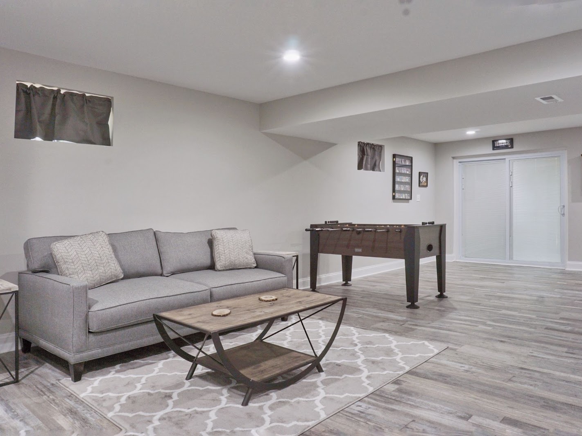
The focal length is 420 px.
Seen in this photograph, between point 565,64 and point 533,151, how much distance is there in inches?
203

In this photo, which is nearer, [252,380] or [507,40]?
[252,380]

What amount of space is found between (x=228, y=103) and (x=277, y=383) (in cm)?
344

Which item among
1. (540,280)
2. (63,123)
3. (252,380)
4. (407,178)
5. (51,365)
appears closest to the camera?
(252,380)

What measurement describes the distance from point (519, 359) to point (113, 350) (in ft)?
9.24

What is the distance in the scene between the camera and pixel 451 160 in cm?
872

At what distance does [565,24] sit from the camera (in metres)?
2.99

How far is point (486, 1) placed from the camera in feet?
8.61

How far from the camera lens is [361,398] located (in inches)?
93.6

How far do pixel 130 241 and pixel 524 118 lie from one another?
414 centimetres

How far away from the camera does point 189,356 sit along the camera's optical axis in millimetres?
2772

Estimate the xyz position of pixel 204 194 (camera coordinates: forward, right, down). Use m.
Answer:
(4.65, -0.96, -0.26)

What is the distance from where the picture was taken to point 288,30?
9.95ft

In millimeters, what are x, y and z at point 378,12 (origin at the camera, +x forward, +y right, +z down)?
(2764, 571, -1343)

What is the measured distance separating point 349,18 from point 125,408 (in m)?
2.76

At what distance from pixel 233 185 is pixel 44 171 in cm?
203

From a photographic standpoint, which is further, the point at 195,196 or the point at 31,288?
the point at 195,196

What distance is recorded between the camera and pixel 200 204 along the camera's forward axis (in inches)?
181

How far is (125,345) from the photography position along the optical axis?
284 cm

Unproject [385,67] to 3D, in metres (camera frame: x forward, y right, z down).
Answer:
(3.88, 0.87, -1.38)

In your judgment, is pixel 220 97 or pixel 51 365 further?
pixel 220 97

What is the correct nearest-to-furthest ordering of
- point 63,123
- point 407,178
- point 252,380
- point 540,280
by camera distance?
point 252,380 < point 63,123 < point 540,280 < point 407,178

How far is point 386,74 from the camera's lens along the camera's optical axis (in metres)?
4.10
